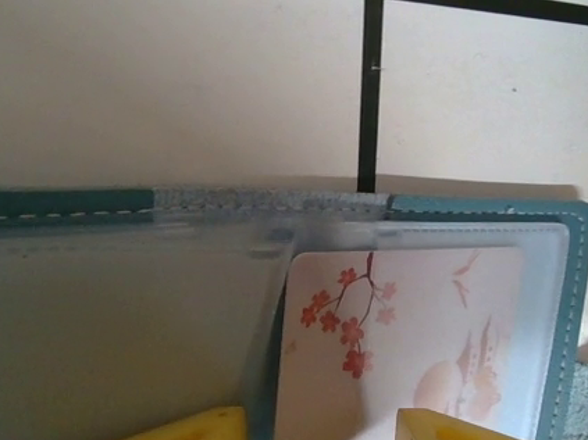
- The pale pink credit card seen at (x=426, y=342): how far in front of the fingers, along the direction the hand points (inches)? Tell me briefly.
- 0.7 inches or so.
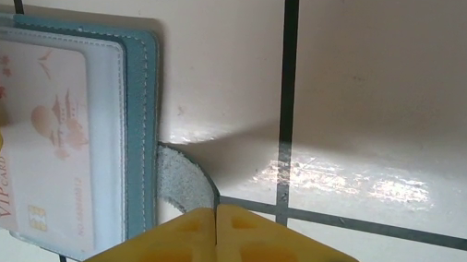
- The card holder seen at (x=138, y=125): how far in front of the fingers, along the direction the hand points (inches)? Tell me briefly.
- 1.6 inches or so.
